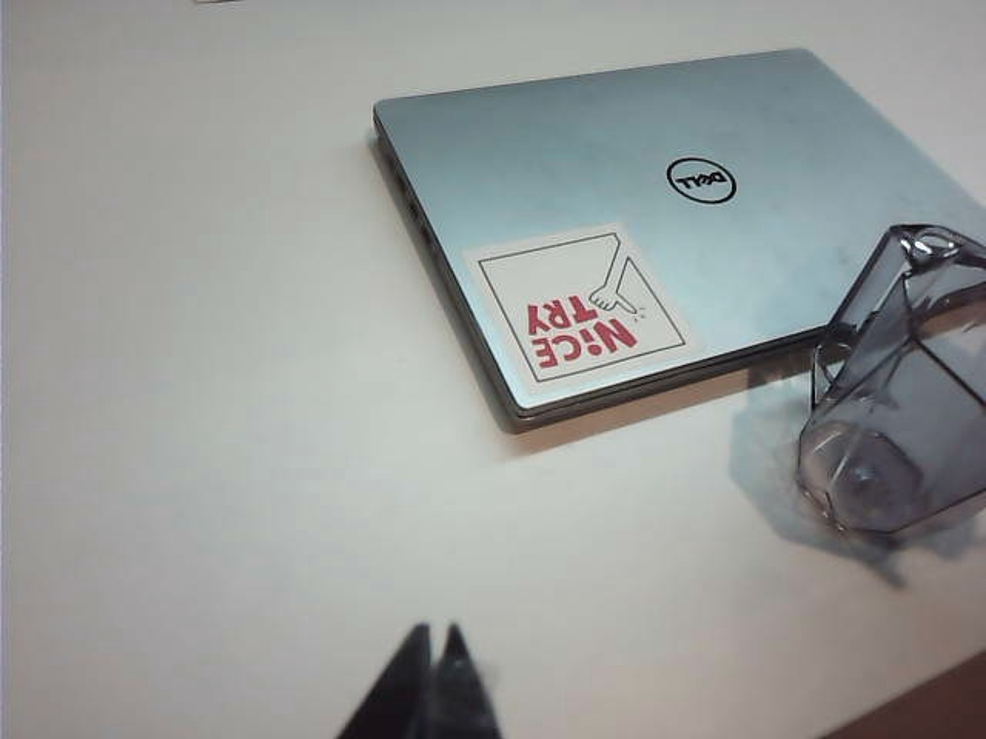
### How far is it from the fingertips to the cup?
22.1 cm

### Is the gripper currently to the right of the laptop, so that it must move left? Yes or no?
No

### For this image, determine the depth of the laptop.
39.4 cm

